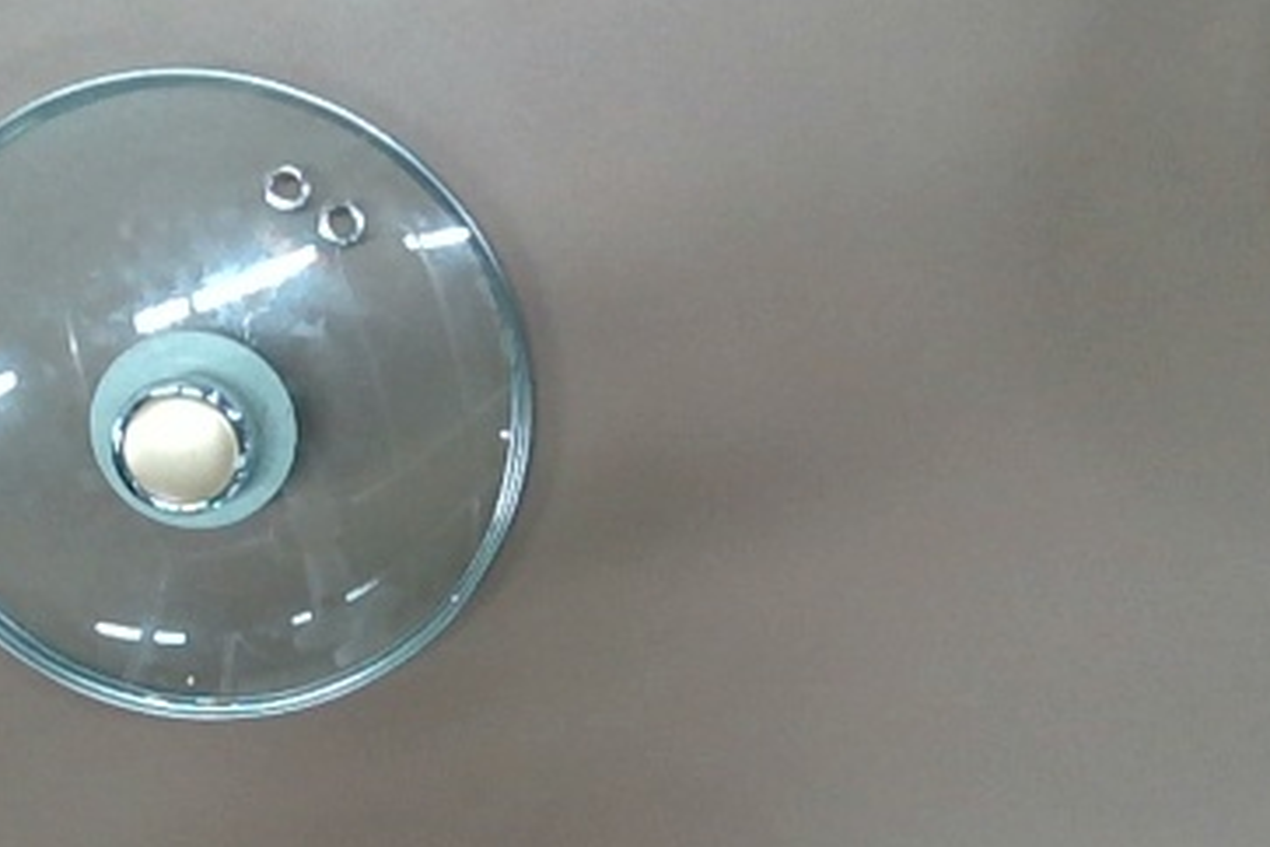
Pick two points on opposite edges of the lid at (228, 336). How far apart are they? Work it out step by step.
Actual size ≈ 23.6 cm
Endpoints: (59, 675), (342, 109)
Apparent size = √((342 - 59)² + (675 - 109)²) = 633 px
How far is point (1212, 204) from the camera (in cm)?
49.2
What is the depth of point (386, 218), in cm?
47.5
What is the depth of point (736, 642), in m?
0.538
